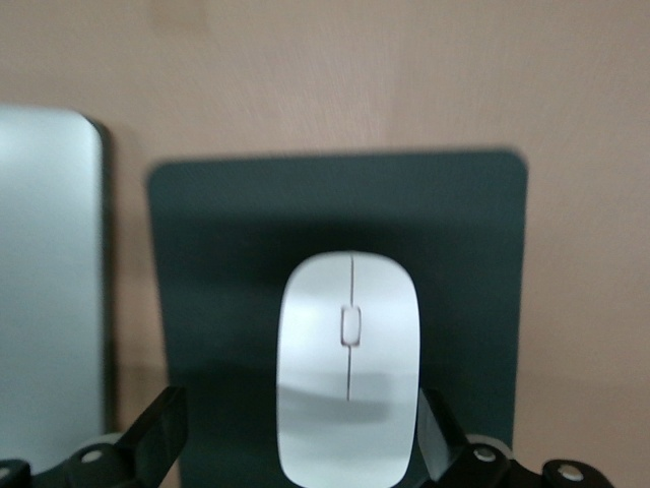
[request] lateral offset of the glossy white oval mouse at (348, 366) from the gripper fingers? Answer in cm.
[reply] 1.9 cm right
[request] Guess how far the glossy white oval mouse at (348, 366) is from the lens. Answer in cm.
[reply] approximately 16.9 cm
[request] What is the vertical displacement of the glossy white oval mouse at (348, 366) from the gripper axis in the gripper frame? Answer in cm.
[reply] 1.1 cm up
